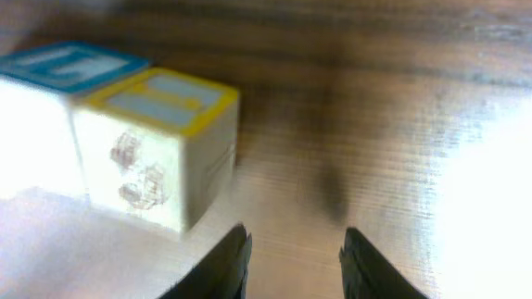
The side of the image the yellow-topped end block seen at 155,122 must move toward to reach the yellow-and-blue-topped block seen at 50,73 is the left.
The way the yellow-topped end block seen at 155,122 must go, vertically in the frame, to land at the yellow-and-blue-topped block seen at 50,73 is up.
